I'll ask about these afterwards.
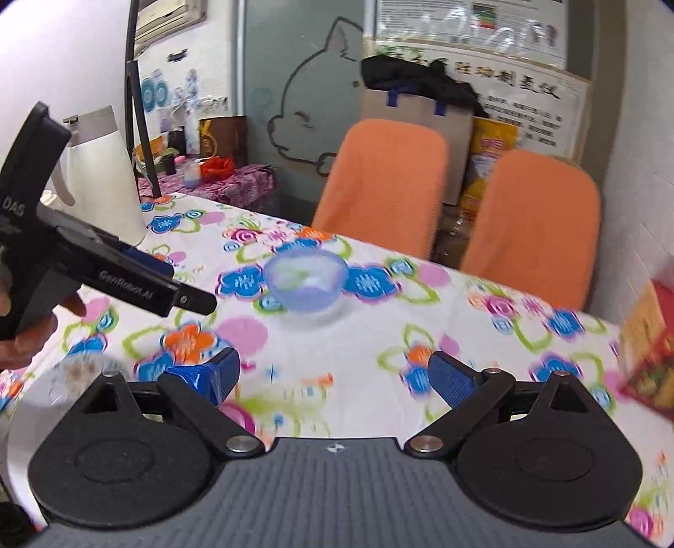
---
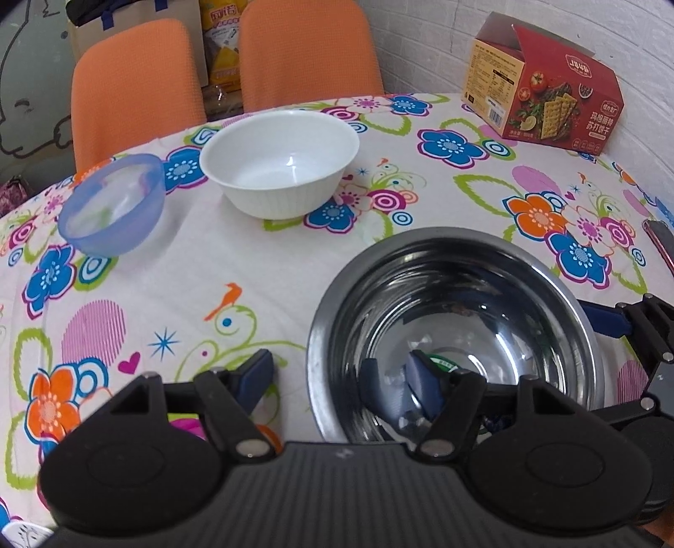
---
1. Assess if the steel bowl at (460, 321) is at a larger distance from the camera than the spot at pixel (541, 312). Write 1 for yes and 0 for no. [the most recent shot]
1
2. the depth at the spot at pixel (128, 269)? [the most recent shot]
0.190 metres
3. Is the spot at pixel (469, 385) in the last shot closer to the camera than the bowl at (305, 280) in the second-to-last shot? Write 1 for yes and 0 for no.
1
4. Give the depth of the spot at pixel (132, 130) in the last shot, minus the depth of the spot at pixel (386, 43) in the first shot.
-0.495 metres
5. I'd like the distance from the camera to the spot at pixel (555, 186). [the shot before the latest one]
0.672 metres
